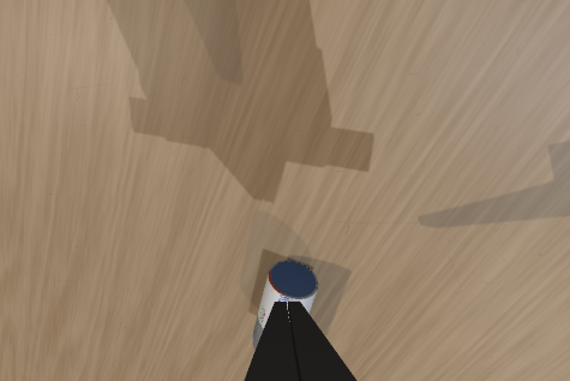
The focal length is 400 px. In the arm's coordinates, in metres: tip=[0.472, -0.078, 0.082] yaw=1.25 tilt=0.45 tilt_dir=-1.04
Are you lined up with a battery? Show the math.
Battery: at (285, 287)
Where the gripper would land: (315, 218)
Error right in the image ≈ -0.010 m
Error up in the image ≈ -0.029 m
Image right, in the arm's axes = (cos(yaw), sin(yaw)) = (cos(1.25), sin(1.25)) = (0.315, 0.949)
Image up, in the arm's axes = (-sin(yaw), cos(yaw)) = (-0.949, 0.315)
Move = error right × image right + error up × image up = -0.010 × (0.315, 0.949) + (-0.029) × (-0.949, 0.315) = (0.024, -0.019) m
Goal = tip + move = (0.472, -0.078) + (0.024, -0.019) = (0.496, -0.097) m
Distance to move = √(0.024² + (-0.019)²) = 0.031 m
Lined up (within 0.02 m)? 0.031 ≥ 0.02, so no
